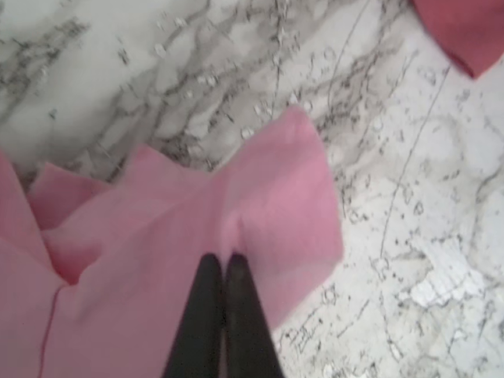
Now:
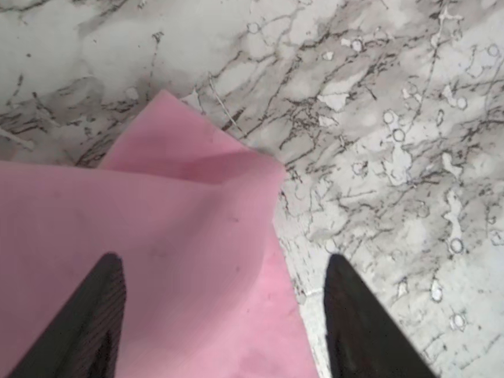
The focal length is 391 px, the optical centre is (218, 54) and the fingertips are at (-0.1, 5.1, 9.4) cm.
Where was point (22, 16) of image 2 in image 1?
out of view
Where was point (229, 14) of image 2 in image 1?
[105, 82]
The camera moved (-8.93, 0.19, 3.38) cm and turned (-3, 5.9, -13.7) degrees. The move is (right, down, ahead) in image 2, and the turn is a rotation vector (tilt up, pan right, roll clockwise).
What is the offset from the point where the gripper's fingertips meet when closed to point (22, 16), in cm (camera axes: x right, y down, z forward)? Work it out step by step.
In image 1: out of view, so can't triangulate
Estimated depth ≈ 16.9 cm
Right of the camera = (x - centre x) × depth / focal length = (22 - 218) × 16.9 / 391 = -8.5 cm
Down from the camera = (y - centre y) × depth / focal length = (16 - 54) × 16.9 / 391 = -1.6 cm
From the fingertips = (right, down, depth) - fingertips = (-8.5, -1.6, 16.9) - (-0.1, 5.1, 9.4) = (-8.4, -6.7, 7.5) cm
Between the fingers? no
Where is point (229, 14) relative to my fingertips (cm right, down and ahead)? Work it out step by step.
In image 1: (105, 82)
Lens distortion: small
Corrected for the turn = (105, 82) rotated by (3, -5.9, 13.7) degrees = (59, 29)
Shift in x = 59 - 229 = -170 px
Pixels from centre = 59 - 218 = -159 px
Depth = (focal length × move right - pixels from centre × move ahead) / shift = (391 × (-8.93) - (-159) × 3.38) / (-170) = (-3491.63 - (-537.42)) / (-170) = -2954.21 / (-170) = 17.4 cm
Right of the camera = (x - centre x) × depth / focal length = (229 - 218) × 17.4 / 391 = 0.5 cm
Down from the camera = (y - centre y) × depth / focal length = (14 - 54) × 17.4 / 391 = -1.8 cm
From the fingertips = (right, down, depth) - fingertips = (0.5, -1.8, 17.4) - (-0.1, 5.1, 9.4) = (0.6, -6.9, 8.0) cm
Between the fingers? no
